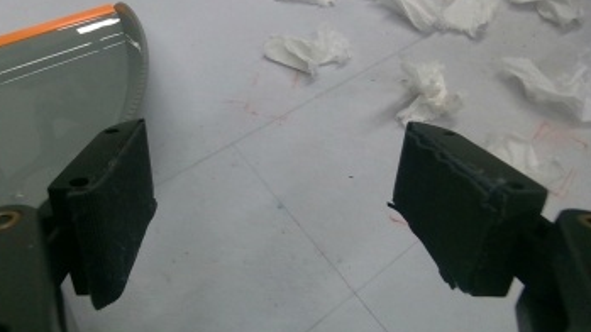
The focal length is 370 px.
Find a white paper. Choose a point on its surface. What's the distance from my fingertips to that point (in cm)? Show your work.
Where the fingertips would meet: pixel (268, 163), depth ≈ 10.8 cm
White paper: pixel (298, 53), depth ≈ 21.8 cm
Forward = object depth − fingertip depth = 21.8 − 10.8 = 11.0 cm
Right of the fingertips ≈ 2.3 cm
Down from the fingertips ≈ -7.0 cm
Distance = √(forward² + right² + down²) = √(11.0² + 2.3² + (-7.0)²) = 13.2 cm
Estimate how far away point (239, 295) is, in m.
0.15
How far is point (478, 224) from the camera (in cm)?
7.9
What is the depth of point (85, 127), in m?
0.19
